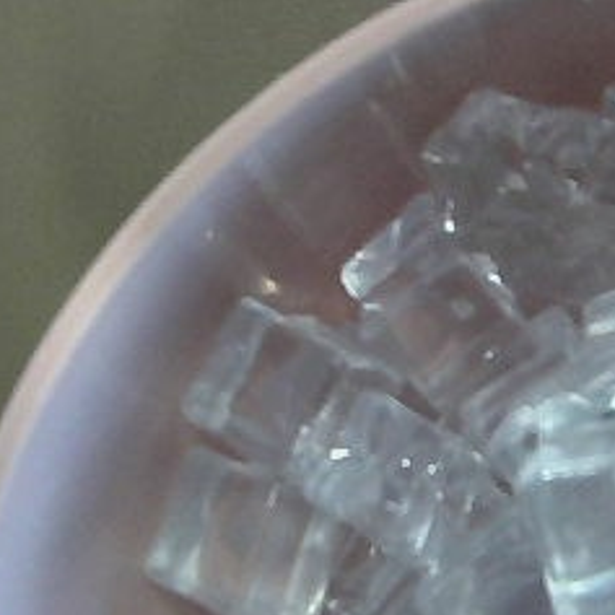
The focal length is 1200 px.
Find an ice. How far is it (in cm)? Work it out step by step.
Location: (240, 546)
Opposite edges: (165, 517), (327, 573)
Span in the image = √((327 − 165)² + (573 − 517)²) = 171 px
True span ≈ 2.6 cm
Depth = focal length × true span / span in the image = 1200 × 2.6 / 171 = 18.2 cm
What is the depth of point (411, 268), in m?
0.182
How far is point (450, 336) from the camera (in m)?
0.182
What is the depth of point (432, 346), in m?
0.181
